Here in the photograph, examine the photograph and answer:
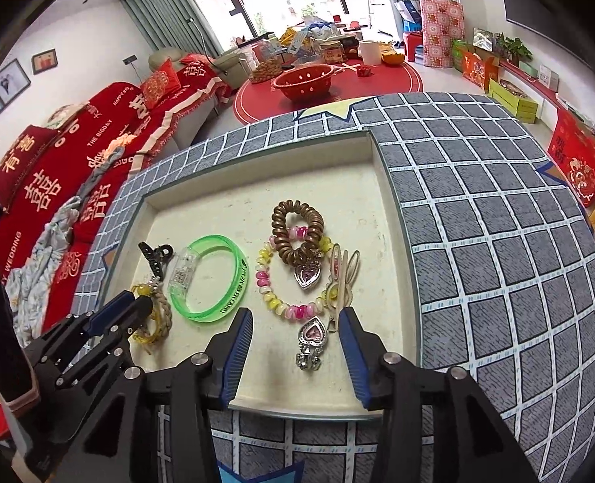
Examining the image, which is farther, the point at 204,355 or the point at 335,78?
the point at 335,78

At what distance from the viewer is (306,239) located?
0.519ft

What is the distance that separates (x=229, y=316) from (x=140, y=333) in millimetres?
96

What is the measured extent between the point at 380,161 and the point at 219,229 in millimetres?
159

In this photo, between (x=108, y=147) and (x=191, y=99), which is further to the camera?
(x=191, y=99)

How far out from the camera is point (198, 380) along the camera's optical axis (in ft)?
0.212

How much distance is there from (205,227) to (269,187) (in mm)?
77

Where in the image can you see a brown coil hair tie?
(298,232)

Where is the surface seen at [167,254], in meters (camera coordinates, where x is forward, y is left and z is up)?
(0.218, 0.136, -0.012)

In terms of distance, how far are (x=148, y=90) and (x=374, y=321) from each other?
7.677ft

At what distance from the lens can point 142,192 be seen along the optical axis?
0.361 metres

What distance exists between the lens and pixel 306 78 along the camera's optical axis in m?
0.614

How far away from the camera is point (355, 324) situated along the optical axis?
0.101 meters

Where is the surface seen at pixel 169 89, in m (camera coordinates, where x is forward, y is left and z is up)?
(1.442, 1.048, 1.286)

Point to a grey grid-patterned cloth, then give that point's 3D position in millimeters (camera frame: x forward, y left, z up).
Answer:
(491, 261), at (128, -142, -12)

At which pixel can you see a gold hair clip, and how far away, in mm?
[345, 277], 148 mm

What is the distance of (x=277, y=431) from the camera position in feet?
0.374

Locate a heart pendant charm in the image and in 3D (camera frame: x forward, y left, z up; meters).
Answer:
(312,340), at (0.137, -0.010, -0.061)

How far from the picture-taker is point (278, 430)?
11.4 centimetres

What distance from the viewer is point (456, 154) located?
0.187 metres

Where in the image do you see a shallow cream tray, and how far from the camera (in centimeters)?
(377,193), 18.9 centimeters

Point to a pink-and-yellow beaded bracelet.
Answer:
(285, 281)

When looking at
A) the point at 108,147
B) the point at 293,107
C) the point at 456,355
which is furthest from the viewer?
the point at 108,147
